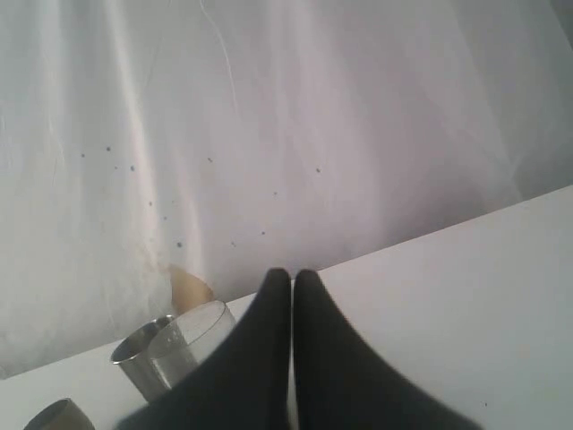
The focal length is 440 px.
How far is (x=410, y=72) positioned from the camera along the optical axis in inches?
29.37

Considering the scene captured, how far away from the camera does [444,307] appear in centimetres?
53.4

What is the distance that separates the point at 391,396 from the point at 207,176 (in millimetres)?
838

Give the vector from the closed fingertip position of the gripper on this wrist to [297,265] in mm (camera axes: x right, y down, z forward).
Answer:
(23, 107, 765)

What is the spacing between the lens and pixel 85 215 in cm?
96.3

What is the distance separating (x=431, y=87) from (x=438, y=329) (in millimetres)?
418

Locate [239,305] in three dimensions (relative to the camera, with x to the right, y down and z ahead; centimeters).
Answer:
(-8.8, 21.1, 84.5)

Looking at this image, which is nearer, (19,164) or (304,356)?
(304,356)

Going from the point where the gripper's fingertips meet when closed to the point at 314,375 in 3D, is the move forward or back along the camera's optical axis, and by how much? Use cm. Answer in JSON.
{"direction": "back", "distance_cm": 4.9}

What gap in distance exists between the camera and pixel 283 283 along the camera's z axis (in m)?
0.106

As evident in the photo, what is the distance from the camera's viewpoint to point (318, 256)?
0.868 meters

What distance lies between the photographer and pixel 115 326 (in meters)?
1.029

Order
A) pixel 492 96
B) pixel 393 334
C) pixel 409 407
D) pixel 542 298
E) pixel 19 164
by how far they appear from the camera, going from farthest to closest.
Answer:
pixel 19 164
pixel 492 96
pixel 393 334
pixel 542 298
pixel 409 407

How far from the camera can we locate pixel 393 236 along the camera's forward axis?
2.687 ft

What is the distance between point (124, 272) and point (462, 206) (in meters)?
0.718

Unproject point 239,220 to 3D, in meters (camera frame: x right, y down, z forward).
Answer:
(-0.093, 0.051, 0.890)

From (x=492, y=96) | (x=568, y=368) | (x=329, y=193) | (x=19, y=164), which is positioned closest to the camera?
(x=568, y=368)

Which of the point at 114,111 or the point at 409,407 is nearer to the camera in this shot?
the point at 409,407

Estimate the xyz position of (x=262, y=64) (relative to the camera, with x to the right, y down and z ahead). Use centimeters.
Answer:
(-4.1, -23.5, 79.7)

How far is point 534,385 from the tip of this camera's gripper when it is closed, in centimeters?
34.8

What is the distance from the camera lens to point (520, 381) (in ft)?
1.252

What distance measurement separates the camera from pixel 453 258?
637 millimetres

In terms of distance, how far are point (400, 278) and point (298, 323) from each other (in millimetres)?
591

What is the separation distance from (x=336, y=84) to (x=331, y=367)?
743 mm

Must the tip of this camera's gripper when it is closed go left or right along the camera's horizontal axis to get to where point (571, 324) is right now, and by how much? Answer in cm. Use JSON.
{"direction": "right", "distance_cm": 26.4}
